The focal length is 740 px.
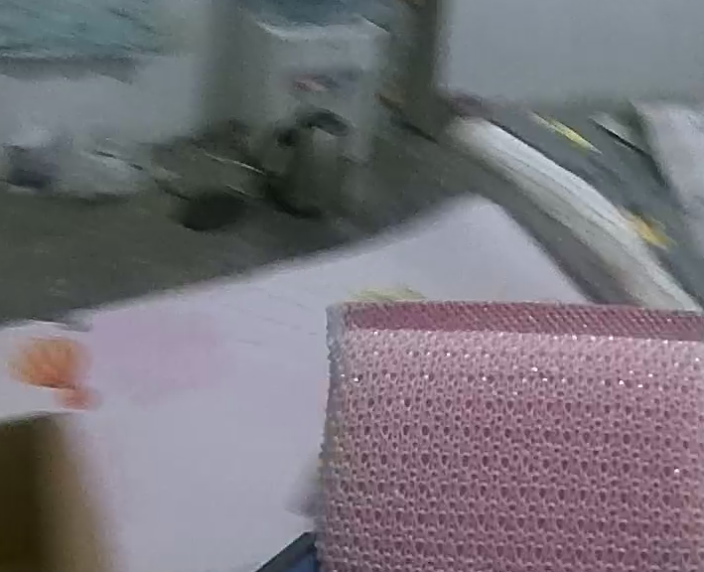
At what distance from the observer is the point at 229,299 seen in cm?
63.9

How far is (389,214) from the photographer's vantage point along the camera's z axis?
1.669m

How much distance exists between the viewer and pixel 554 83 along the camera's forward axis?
2.199m

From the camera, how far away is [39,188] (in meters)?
1.660

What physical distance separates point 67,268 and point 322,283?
955 millimetres

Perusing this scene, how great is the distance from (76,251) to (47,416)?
120.7cm

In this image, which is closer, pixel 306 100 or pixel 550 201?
pixel 550 201

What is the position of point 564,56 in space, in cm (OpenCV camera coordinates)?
(62.2, -71.9, 214.1)

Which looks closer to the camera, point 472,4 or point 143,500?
point 143,500

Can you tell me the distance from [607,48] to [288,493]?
2109 mm

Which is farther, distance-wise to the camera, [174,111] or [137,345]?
[174,111]

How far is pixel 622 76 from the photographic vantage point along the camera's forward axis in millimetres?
2292

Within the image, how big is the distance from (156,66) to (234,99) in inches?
8.87

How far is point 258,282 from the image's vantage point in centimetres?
66.3

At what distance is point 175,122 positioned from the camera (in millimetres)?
1827

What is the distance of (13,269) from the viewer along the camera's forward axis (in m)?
1.426

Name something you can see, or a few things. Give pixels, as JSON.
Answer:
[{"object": "pink mesh sponge", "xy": [523, 531]}]

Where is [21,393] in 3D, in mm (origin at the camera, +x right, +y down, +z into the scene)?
(-261, 75, 534)
